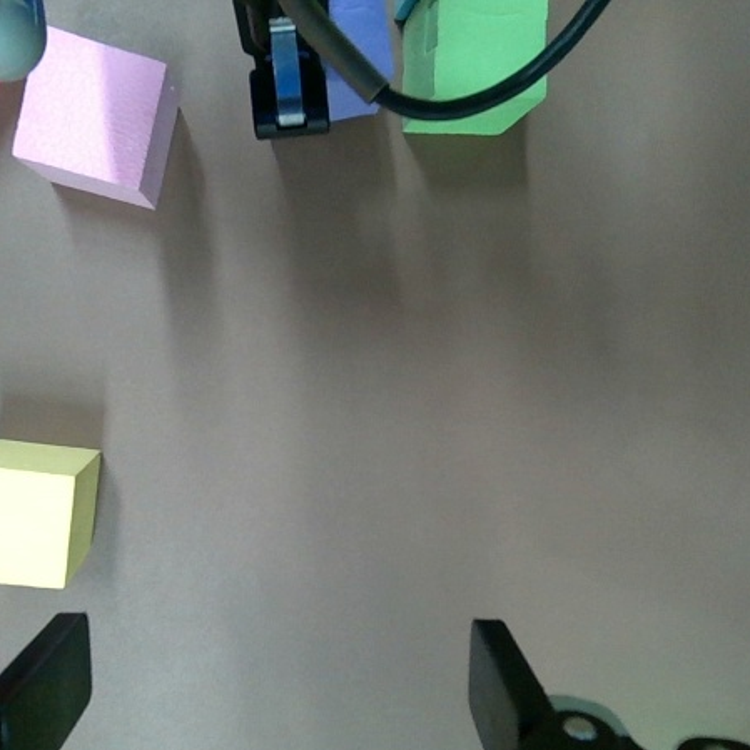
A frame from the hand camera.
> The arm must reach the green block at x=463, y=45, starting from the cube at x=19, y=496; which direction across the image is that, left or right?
right
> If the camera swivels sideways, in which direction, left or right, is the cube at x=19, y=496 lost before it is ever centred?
right
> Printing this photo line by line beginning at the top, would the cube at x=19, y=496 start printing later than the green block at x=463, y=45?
yes
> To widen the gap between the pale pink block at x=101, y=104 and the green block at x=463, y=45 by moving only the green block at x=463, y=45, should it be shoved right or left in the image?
right
